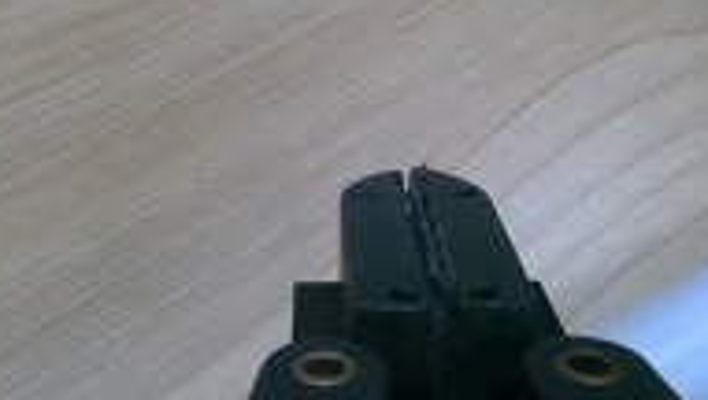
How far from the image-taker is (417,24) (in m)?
0.193

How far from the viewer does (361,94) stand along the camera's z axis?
7.22 inches

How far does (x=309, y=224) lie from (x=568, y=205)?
0.055m

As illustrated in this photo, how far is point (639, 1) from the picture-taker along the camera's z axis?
7.77 inches

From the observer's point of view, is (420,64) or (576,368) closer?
(576,368)

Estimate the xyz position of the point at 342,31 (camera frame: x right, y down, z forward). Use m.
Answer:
(-0.003, -0.040, 0.191)

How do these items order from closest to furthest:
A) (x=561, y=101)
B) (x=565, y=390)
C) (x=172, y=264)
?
(x=565, y=390) < (x=172, y=264) < (x=561, y=101)

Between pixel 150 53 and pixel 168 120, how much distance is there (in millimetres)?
19

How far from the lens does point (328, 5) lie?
194 millimetres

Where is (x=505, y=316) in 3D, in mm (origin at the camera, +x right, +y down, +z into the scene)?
(15, 11, 78)

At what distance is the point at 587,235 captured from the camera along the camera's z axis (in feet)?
0.556

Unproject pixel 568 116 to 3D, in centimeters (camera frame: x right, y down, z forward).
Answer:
(4.8, -1.9, 18.2)

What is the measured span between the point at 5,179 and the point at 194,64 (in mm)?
49

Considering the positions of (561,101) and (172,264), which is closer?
(172,264)

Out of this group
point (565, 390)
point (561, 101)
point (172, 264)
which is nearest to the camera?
point (565, 390)

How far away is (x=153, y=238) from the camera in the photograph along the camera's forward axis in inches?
6.53

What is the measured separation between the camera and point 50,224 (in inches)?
6.57

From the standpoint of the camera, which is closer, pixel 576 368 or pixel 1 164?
pixel 576 368

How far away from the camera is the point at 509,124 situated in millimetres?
181

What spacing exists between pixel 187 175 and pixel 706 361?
107 millimetres

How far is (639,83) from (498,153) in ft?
0.128

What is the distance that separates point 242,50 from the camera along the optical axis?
188 mm

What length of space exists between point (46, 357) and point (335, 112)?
79 millimetres
